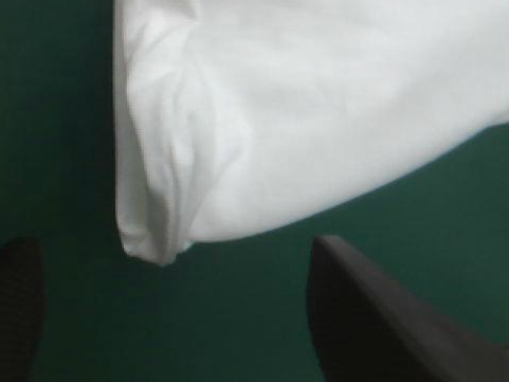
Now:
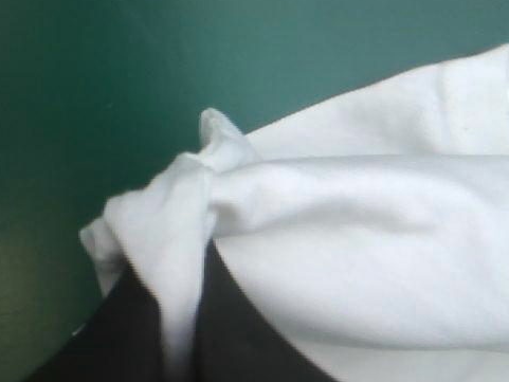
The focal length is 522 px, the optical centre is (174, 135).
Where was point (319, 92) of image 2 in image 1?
out of view
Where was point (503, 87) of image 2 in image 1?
out of view
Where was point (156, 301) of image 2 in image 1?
on the gripper
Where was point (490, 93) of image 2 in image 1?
out of view
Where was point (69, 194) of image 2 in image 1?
out of view
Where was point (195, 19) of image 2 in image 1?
out of view
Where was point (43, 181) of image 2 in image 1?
out of view
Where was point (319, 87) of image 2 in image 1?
out of view
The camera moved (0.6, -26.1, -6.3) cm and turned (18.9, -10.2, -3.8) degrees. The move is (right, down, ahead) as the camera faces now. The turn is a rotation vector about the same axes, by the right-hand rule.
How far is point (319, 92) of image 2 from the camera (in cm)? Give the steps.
In image 1: out of view, so can't triangulate
Estimated depth ≈ 23.0 cm
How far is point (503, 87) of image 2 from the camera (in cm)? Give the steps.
In image 1: out of view, so can't triangulate
Estimated depth ≈ 20.8 cm
